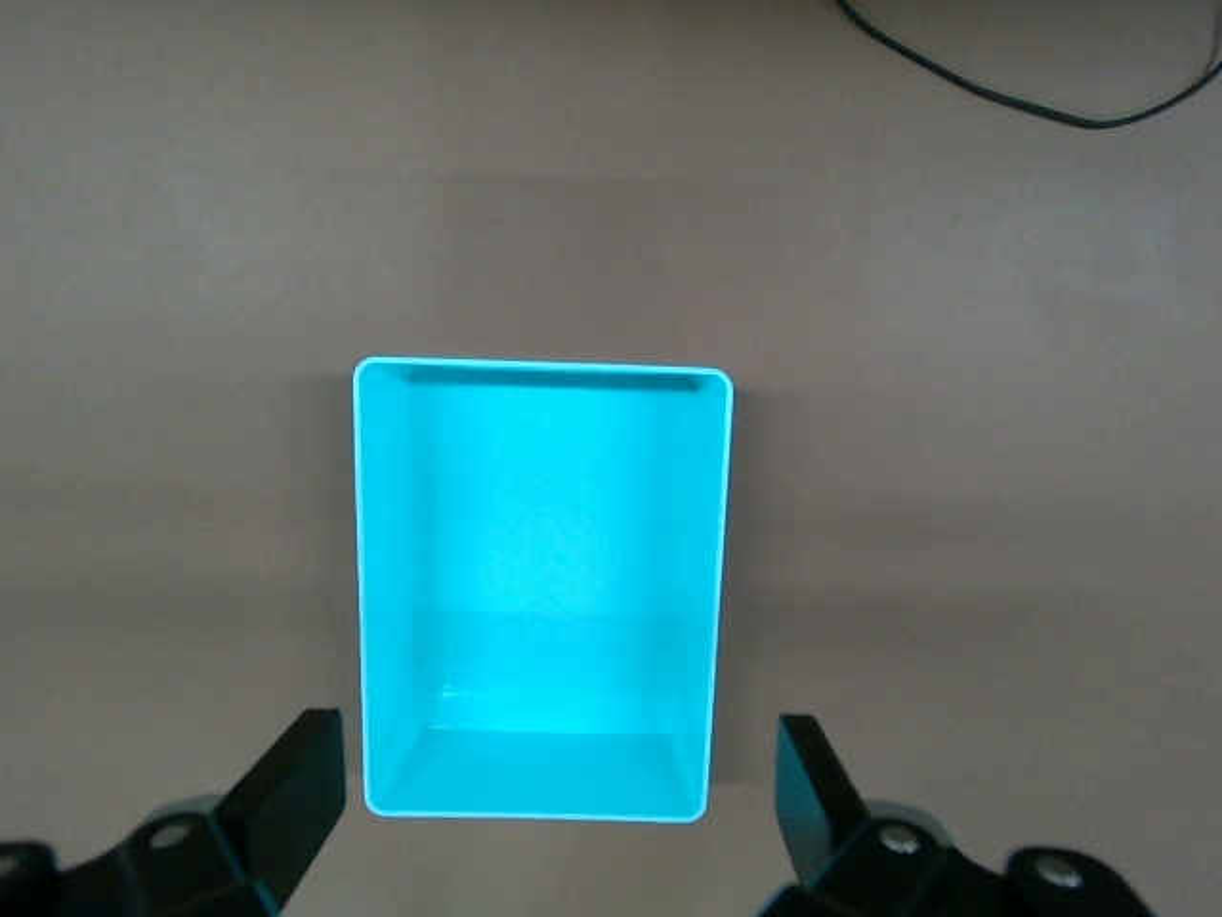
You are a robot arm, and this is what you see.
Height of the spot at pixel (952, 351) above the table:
0cm
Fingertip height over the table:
41cm
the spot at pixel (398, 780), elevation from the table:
8cm
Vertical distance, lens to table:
56cm
